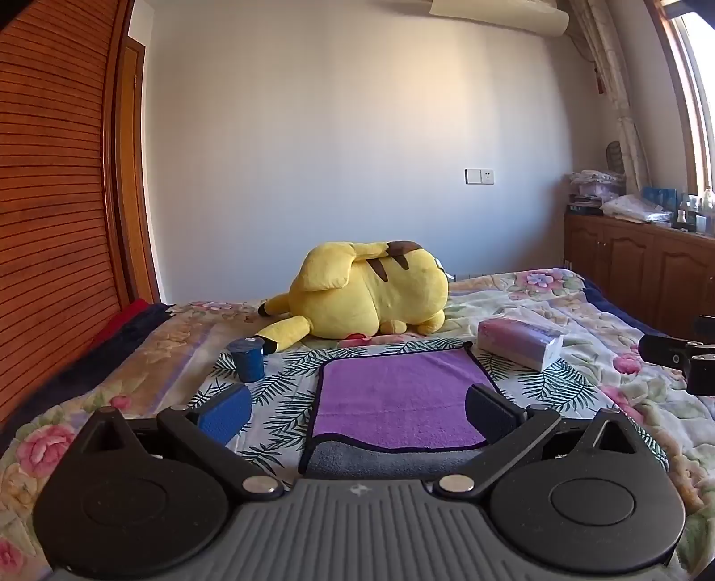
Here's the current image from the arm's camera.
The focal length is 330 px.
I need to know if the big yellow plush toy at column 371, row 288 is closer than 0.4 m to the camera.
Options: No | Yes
No
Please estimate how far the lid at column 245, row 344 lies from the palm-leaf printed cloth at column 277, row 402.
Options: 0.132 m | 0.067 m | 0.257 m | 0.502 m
0.132 m
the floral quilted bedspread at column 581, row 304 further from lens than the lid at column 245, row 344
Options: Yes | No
Yes
